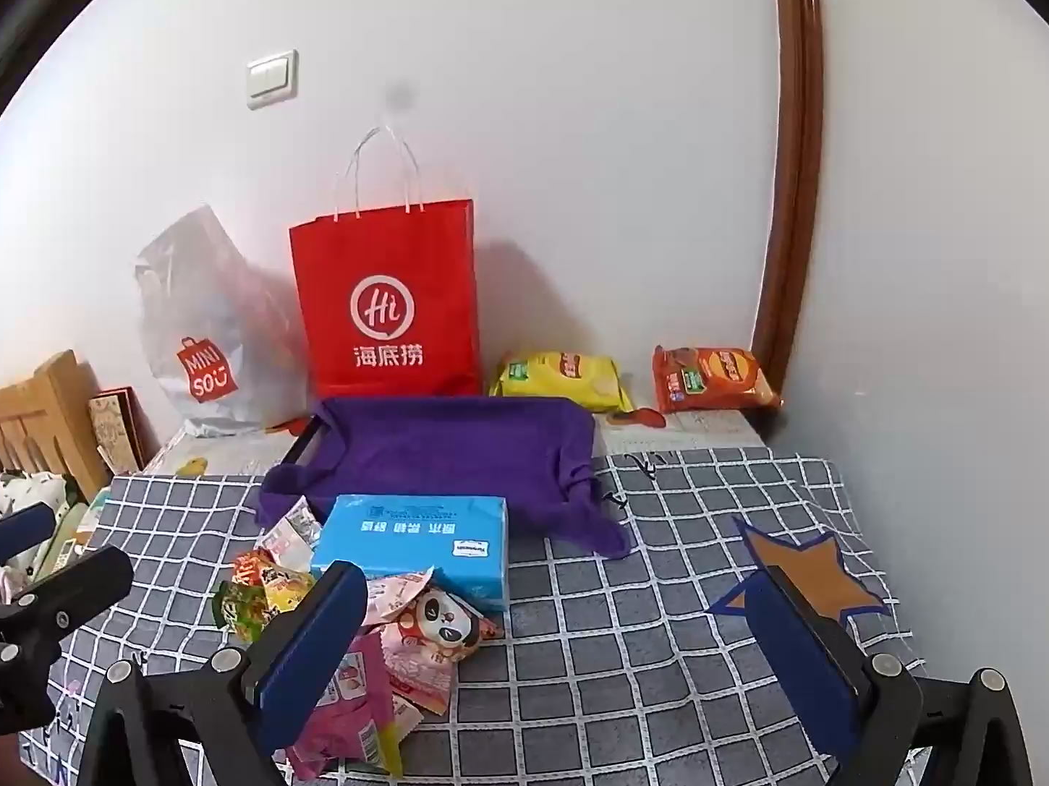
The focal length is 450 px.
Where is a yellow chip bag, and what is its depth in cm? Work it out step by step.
Location: (585, 379)
Edges: (499, 373), (622, 386)
Span in the image = sqrt((622 - 499)^2 + (386 - 373)^2) = 124 px
Actual span: about 16.9 cm
Distance from the camera = focal length * actual span / span in the image = 450 * 16.9 / 124 = 61.3 cm
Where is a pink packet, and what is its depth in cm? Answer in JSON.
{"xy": [352, 722], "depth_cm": 19.9}
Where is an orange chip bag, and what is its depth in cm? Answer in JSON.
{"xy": [694, 379], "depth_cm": 62.4}
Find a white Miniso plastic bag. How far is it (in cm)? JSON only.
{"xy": [223, 352], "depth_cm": 45.3}
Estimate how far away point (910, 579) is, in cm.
38.5
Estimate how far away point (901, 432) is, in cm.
42.0
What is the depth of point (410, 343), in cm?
52.8
